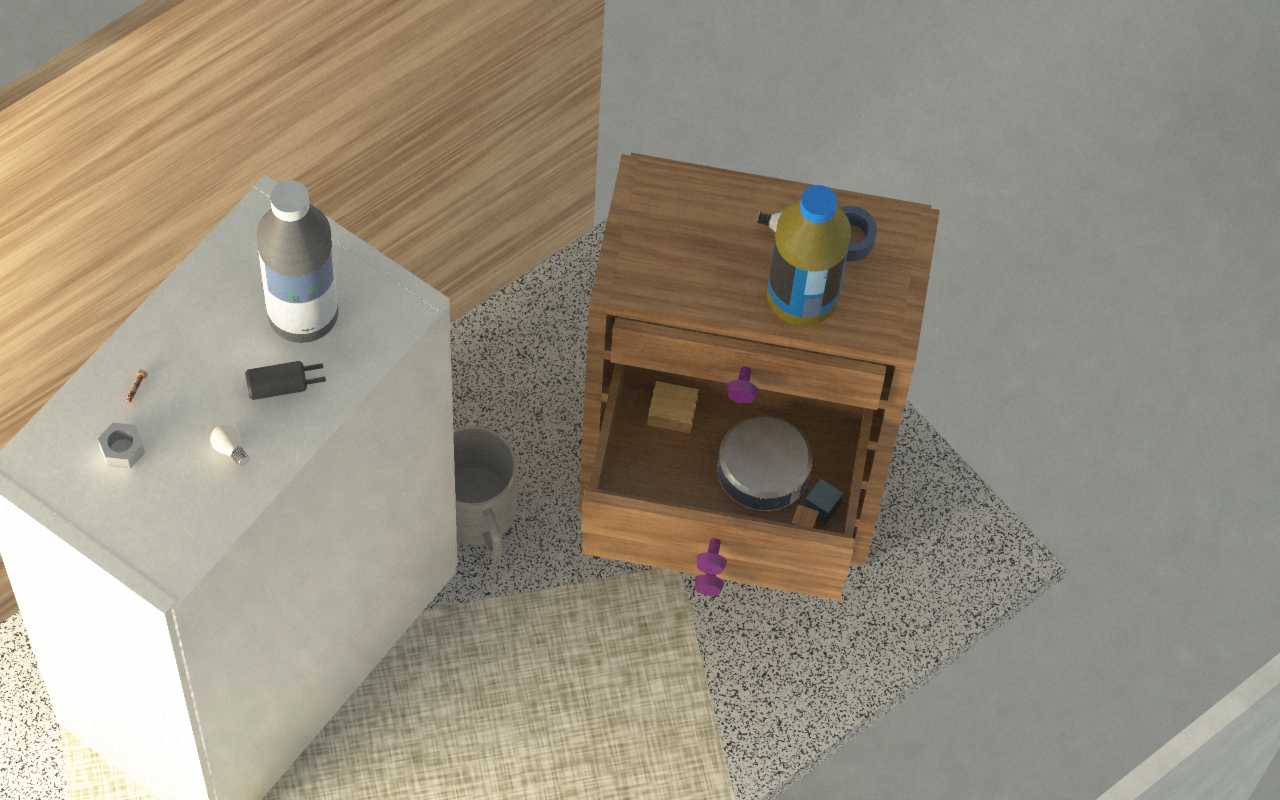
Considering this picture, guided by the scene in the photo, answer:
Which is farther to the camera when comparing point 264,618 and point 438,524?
point 438,524

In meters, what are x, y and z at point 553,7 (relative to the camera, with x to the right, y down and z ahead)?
(-0.090, -0.407, 3.164)

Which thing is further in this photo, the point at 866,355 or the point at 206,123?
the point at 206,123

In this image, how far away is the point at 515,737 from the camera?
2.955m

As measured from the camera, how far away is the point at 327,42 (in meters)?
2.916

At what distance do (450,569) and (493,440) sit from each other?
0.134m

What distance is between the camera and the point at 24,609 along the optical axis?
2696 millimetres

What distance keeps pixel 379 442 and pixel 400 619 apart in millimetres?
391

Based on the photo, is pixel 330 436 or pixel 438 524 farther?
pixel 438 524

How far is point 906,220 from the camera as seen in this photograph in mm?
2750

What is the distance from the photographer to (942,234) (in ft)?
13.729

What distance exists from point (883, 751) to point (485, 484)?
94.5 centimetres

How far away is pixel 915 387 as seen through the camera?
13.353 ft

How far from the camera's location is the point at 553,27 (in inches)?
125.85

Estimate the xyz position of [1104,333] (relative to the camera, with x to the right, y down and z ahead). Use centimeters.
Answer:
(62.7, -9.0, 412.1)

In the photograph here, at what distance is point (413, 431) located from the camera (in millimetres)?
2678

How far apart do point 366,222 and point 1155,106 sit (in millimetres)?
1484

